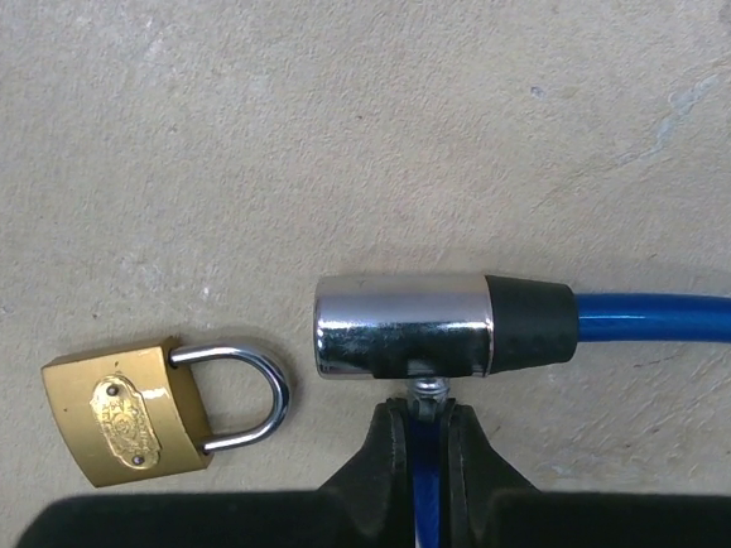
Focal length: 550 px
How long is the brass padlock?
=> about 0.058 meters
